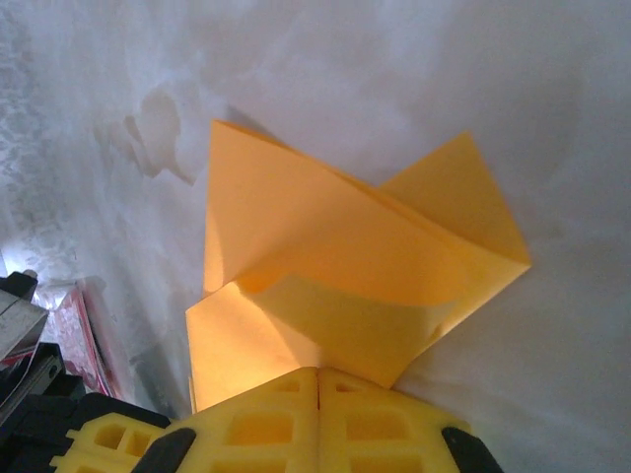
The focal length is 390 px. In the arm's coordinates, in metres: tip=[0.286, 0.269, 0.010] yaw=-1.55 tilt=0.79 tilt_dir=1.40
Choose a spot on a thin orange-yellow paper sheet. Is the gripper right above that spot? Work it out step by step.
Thin orange-yellow paper sheet: at (336, 271)
Going straight down, the gripper lands at: (323, 383)
Offset right in the picture ≈ 0.003 m
Offset up in the picture ≈ 0.030 m
Picture right, in the arm's axes = (cos(yaw), sin(yaw)) = (cos(-1.55), sin(-1.55)) = (0.021, -1.000)
Picture up, in the arm's axes = (-sin(yaw), cos(yaw)) = (1.000, 0.021)
Move = offset right × picture right + offset up × picture up = 0.003 × (0.021, -1.000) + 0.030 × (1.000, 0.021) = (0.030, -0.002) m
Target = tip + move = (0.286, 0.269) + (0.030, -0.002) = (0.316, 0.267) m
Length of the move = √(0.030² + (-0.002)²) = 0.030 m
Lined up (within 0.02 m)? 0.030 ≥ 0.02, so no
